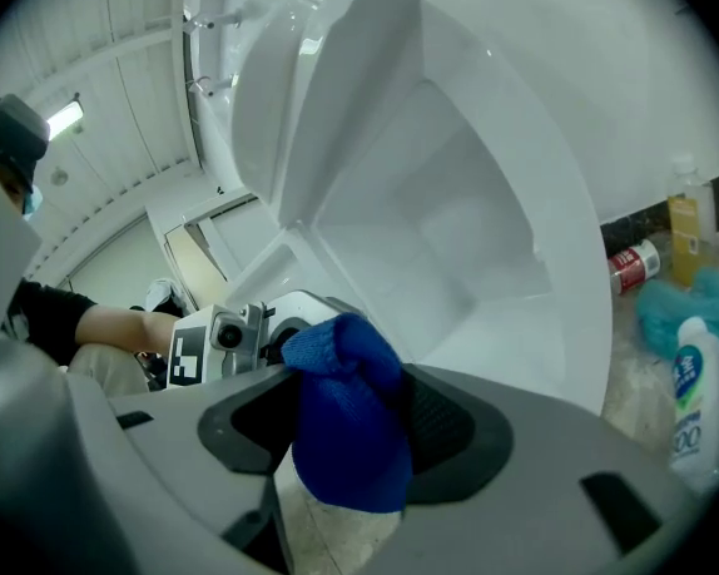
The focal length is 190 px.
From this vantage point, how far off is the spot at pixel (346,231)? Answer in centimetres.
About 28.6 centimetres from the camera.
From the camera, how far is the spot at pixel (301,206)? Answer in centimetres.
Looks like 23.5 centimetres.
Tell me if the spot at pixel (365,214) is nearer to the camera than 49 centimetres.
Yes.
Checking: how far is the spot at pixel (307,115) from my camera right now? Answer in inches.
3.8 inches.
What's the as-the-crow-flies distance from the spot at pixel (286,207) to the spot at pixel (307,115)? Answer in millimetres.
roughly 133 millimetres
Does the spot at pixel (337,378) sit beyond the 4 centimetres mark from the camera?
Yes.
